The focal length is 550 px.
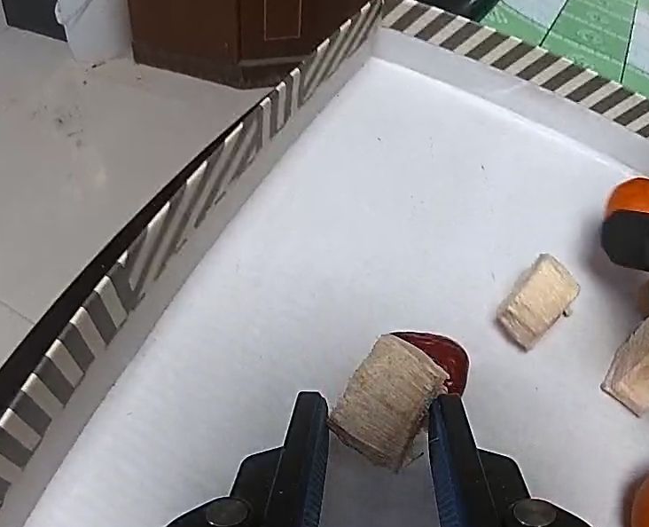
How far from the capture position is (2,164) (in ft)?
4.326

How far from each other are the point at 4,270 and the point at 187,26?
2.737ft

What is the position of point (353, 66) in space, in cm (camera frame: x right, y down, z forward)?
(1.2, -8.9, 23.5)

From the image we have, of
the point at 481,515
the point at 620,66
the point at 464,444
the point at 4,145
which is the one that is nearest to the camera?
the point at 481,515

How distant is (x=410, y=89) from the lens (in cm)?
24.5

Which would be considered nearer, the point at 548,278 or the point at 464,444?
the point at 464,444

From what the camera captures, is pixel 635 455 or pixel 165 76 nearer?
pixel 635 455

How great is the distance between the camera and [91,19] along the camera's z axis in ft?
4.963

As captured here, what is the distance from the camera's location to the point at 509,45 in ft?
0.729

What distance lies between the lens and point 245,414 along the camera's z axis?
14.6cm

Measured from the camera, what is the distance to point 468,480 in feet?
0.284

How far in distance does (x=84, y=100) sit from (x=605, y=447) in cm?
166.0

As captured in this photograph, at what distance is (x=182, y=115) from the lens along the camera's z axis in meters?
1.441

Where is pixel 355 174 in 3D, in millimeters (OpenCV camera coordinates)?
(12, -34, 208)

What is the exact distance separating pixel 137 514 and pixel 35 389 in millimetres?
43

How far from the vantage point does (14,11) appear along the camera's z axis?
5.754 feet

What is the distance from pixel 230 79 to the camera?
151.7 centimetres

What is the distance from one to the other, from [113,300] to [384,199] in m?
0.108

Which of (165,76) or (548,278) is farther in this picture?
(165,76)

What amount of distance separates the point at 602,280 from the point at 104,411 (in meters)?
0.177

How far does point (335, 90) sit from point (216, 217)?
0.090 metres

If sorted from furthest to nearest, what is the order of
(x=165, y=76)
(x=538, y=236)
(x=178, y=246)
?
1. (x=165, y=76)
2. (x=538, y=236)
3. (x=178, y=246)

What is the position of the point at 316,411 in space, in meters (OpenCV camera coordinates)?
(-0.002, 0.031, 0.112)
